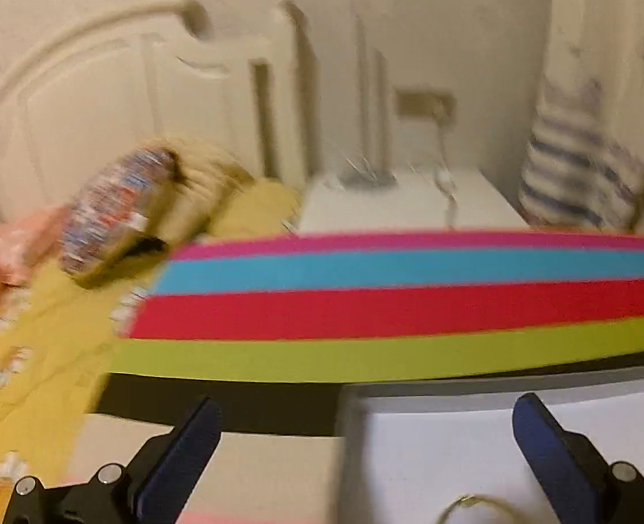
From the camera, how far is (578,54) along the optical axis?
1.736ft

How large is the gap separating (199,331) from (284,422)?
13.2cm

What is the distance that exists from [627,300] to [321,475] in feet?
1.15

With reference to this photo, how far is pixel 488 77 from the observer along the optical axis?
2.808ft

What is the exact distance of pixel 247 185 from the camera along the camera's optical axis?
38.83 inches

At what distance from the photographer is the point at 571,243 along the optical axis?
37.0 centimetres

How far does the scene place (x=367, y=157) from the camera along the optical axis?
3.311ft

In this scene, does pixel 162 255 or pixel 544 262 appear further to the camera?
pixel 162 255

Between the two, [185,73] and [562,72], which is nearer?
[562,72]

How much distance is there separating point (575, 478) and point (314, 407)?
0.19 meters

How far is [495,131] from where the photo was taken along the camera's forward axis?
0.94 m

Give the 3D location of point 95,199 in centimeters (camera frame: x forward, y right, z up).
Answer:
(74.5, -56.8, 16.8)

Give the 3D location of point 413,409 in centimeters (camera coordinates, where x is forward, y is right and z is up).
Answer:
(21.2, 5.9, -9.7)

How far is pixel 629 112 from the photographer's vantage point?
0.47 m

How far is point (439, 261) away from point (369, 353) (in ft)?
0.49

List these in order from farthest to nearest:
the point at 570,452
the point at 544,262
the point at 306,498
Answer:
the point at 544,262 > the point at 306,498 > the point at 570,452

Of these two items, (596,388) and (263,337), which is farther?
(263,337)

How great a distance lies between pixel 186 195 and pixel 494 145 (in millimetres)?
890

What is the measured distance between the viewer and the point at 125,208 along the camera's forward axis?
2.170ft

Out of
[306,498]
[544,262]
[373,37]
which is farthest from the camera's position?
[373,37]

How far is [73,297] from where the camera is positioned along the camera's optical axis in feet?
2.29

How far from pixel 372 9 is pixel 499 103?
0.46m

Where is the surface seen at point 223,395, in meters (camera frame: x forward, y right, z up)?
(0.248, -0.077, -0.098)
